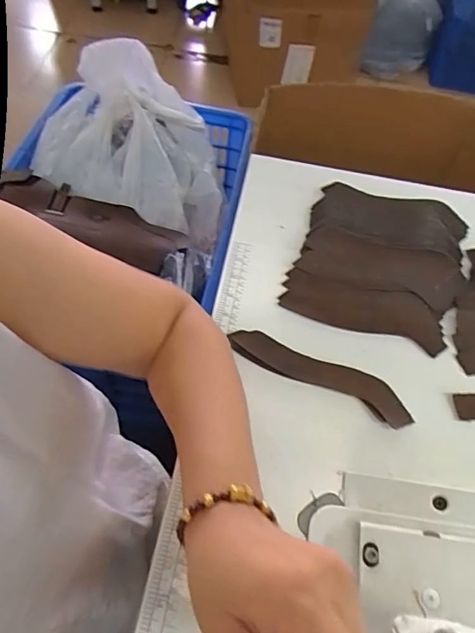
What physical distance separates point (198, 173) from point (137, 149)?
11.7 cm

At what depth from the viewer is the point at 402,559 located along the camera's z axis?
14.43 inches

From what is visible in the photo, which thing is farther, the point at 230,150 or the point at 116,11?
the point at 116,11

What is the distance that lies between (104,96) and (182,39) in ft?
5.14

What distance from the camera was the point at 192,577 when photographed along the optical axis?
0.22 metres

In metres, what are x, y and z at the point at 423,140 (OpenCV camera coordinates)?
(0.396, -0.374, 1.043)

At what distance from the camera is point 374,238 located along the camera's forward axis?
0.55m

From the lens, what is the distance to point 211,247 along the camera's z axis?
906 millimetres

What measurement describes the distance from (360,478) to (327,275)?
8.49 inches

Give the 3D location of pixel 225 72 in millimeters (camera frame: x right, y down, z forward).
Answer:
(-52, -1079, 2165)

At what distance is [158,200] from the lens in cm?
87.8

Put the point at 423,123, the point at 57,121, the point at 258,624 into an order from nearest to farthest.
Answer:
the point at 258,624 < the point at 57,121 < the point at 423,123

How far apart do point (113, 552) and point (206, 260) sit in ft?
1.68

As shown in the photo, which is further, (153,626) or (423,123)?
(423,123)

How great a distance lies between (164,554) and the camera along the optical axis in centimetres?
37.4

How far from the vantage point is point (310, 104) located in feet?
3.50

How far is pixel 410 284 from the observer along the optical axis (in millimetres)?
521

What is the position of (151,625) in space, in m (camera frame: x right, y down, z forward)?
(-0.061, 0.219, 0.347)

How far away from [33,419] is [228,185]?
928 mm

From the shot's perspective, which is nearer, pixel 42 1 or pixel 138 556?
pixel 138 556

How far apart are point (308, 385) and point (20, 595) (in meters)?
0.28

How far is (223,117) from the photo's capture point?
3.283ft

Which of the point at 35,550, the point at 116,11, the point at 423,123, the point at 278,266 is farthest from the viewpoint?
the point at 116,11
